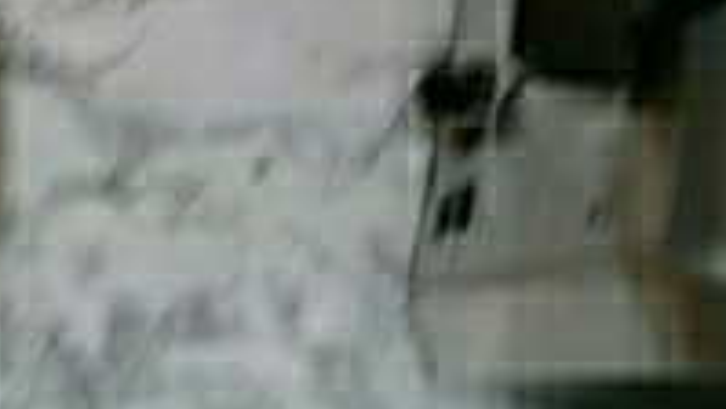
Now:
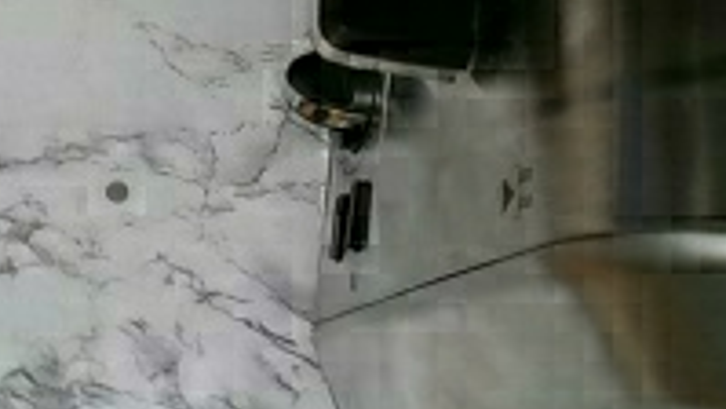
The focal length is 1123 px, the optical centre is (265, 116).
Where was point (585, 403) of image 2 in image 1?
[638, 366]
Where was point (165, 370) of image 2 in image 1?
[290, 313]
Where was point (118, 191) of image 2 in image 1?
[264, 165]
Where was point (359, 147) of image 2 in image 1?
[468, 148]
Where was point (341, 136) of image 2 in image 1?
[455, 137]
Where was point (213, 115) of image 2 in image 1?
[340, 109]
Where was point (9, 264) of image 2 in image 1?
[177, 217]
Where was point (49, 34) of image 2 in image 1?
[218, 36]
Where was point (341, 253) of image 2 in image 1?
[446, 236]
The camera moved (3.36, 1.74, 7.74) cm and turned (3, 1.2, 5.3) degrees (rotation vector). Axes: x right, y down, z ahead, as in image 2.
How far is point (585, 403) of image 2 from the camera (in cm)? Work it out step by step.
Match in image 1: (638, 366)
Lens distortion: small
With the camera's turn undone = (638, 366) rotated by (-3, -1.2, -5.3) degrees = (641, 392)
Parallax in x = 641 − 585 = 56 px
Pixels from centre = 641 − 265 = 376 px
Depth = (focal length × move right − pixels from centre × move ahead) ÷ parallax = (1123 × 3.36 − 376 × 7.74) ÷ 56 = (3773.28 − 2910.24) ÷ 56 = 863.04 ÷ 56 = 15.4 cm
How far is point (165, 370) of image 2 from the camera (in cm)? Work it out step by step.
Match in image 1: (290, 313)
Lens distortion: small
With the camera's turn undone = (290, 313) rotated by (-3, -1.2, -5.3) degrees = (288, 372)
Parallax in x = 288 − 165 = 123 px
Pixels from centre = 288 − 265 = 23 px
Depth = (focal length × move right − pixels from centre × move ahead) ÷ parallax = (1123 × 3.36 − 23 × 7.74) ÷ 123 = (3773.28 − 178.02) ÷ 123 = 3595.26 ÷ 123 = 29.2 cm
